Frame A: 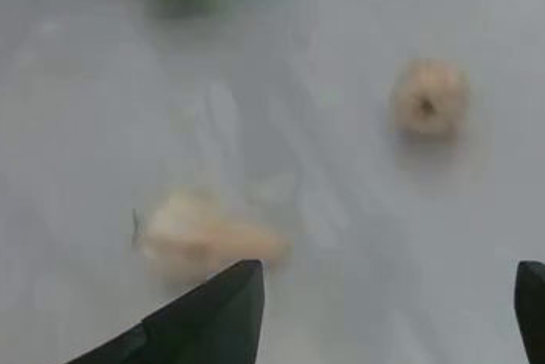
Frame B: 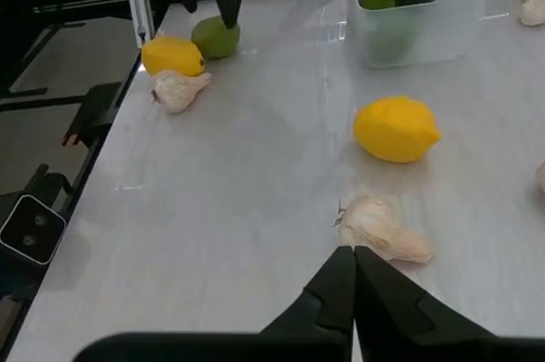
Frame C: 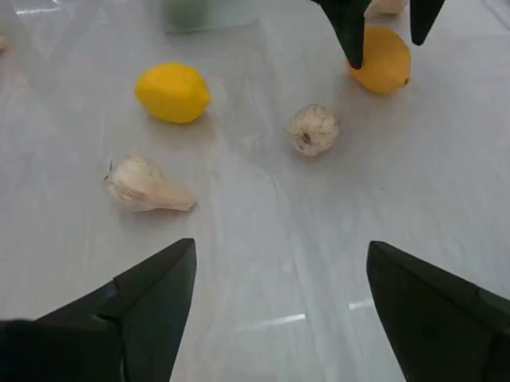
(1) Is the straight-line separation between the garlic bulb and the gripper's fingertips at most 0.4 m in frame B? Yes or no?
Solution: Yes.
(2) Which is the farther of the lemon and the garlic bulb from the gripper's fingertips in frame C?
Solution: The lemon.
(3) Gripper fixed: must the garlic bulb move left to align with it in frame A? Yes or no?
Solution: No.
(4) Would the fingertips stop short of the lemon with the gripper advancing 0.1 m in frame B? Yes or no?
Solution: Yes.
